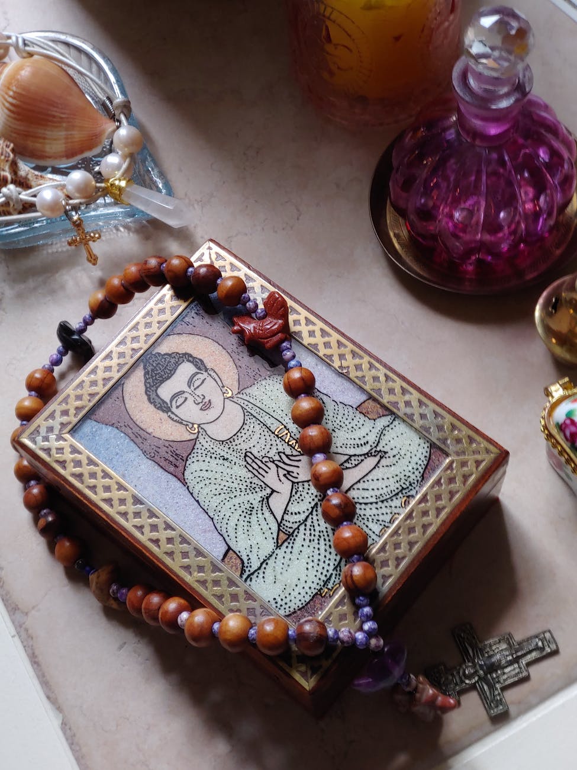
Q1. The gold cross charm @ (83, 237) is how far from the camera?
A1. Somewhere near 21.2 in.

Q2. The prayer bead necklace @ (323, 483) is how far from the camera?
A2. Somewhere near 18.1 in.

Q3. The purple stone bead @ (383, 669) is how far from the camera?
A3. Somewhere near 18.2 in.

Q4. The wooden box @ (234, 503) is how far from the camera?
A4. Somewhere near 18.5 in.

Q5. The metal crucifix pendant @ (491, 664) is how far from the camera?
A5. Somewhere near 19.1 in.

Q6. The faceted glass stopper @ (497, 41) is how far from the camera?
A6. Somewhere near 17.4 in.

